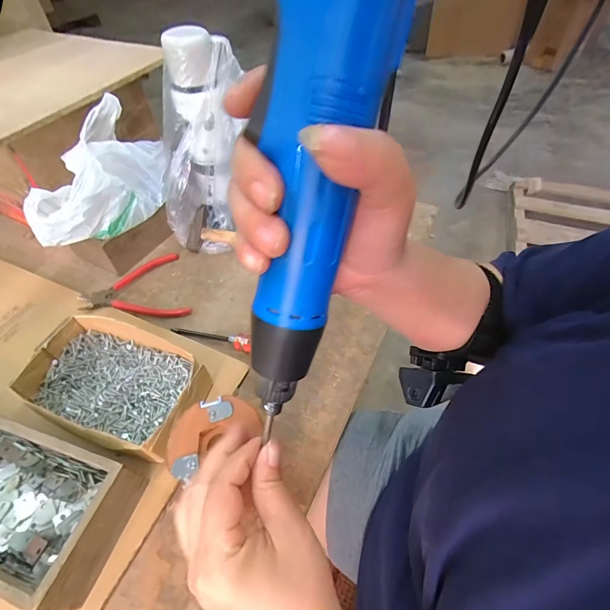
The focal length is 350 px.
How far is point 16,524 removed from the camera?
0.303 metres

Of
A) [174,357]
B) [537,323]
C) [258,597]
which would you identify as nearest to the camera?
[258,597]

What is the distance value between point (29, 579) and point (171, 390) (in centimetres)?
17.1

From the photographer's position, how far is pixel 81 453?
0.985 ft

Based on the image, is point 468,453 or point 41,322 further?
point 41,322

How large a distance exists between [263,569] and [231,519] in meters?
0.027

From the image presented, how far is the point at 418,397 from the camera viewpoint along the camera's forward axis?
0.908ft

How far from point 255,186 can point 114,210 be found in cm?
40.6

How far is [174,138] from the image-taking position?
497 mm

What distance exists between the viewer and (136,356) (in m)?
0.403

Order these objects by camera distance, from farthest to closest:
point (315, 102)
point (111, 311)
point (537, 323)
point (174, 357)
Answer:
1. point (111, 311)
2. point (174, 357)
3. point (537, 323)
4. point (315, 102)

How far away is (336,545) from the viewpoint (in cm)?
39.6

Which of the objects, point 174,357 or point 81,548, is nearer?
point 81,548

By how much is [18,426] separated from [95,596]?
0.158m

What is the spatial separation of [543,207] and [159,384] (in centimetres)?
169.5

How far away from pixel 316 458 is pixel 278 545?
0.195m

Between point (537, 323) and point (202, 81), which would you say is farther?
point (202, 81)

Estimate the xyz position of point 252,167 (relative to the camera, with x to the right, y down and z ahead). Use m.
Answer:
(-0.021, -0.056, 0.142)

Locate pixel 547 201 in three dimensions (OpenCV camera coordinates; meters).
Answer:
(1.047, -0.447, 1.516)

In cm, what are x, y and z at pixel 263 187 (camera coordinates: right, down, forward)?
(-1.6, -4.7, 13.9)

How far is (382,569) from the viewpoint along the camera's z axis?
303 mm

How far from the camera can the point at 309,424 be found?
38.7 cm

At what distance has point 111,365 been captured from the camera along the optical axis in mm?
403
